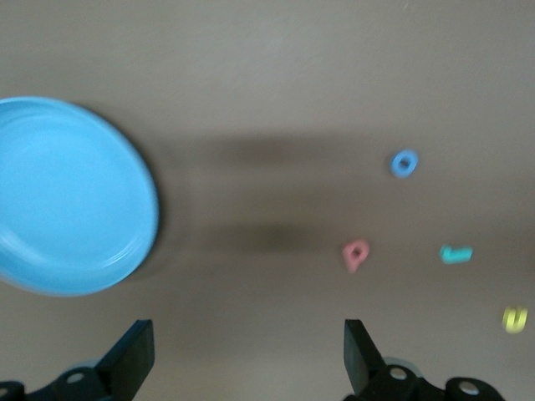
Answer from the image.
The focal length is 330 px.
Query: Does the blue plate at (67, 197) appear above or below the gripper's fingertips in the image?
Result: above
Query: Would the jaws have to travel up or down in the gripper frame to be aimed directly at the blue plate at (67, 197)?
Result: up
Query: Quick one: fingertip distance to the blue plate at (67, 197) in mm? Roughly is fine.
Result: 264
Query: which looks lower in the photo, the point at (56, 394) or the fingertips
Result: the point at (56, 394)
